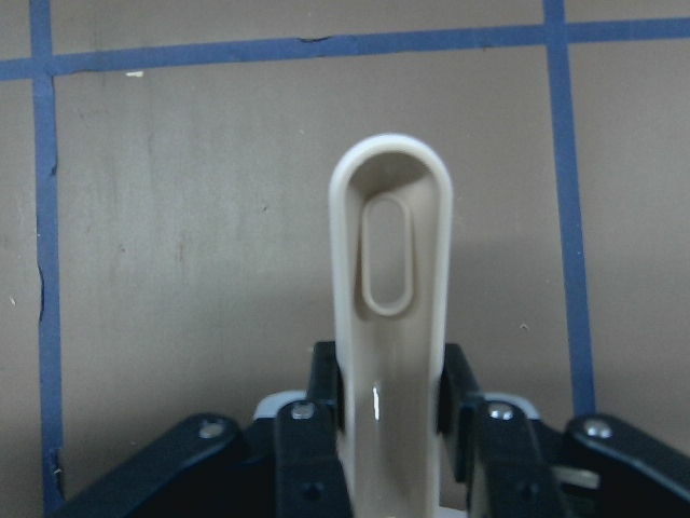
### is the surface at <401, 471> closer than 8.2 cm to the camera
no

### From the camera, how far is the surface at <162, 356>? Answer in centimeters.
22.0

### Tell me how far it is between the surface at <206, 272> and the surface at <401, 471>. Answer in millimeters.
118

